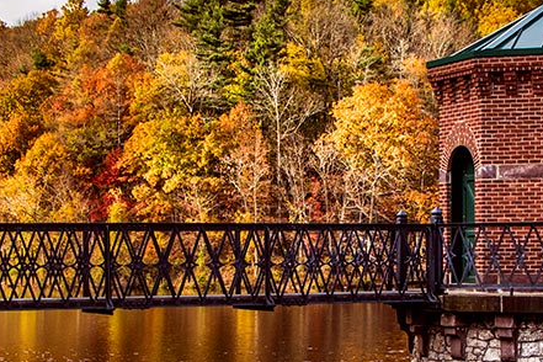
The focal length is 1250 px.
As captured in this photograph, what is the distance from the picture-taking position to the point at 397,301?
19.0 m

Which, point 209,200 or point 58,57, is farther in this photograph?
point 58,57

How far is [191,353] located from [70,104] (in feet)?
105

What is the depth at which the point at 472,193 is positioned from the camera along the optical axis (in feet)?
69.8

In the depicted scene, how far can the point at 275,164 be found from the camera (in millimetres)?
56933

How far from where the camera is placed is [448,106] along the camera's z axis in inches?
836

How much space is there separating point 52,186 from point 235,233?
41.1 meters

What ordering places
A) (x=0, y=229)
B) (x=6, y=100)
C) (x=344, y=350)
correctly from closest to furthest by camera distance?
(x=0, y=229), (x=344, y=350), (x=6, y=100)

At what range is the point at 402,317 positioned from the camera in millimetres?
19856

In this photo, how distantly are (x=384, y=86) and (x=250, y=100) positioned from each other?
719 centimetres

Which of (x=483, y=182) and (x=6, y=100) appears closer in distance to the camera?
(x=483, y=182)

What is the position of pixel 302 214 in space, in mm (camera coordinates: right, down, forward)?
(1292, 1421, 52538)

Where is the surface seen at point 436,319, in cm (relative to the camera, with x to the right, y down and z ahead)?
(256, 215, 1938)

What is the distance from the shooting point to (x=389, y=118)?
49441mm

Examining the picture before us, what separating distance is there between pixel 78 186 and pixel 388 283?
41.9m

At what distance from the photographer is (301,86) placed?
57.6 metres

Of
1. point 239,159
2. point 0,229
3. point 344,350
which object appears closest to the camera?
point 0,229

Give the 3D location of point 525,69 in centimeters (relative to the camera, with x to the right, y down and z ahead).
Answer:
(403, -177, 1994)

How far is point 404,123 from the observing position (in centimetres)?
4928

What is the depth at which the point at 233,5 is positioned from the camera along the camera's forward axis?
67905 mm

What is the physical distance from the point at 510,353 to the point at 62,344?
22.6 metres

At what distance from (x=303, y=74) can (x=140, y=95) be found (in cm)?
772

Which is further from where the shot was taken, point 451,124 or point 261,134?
point 261,134
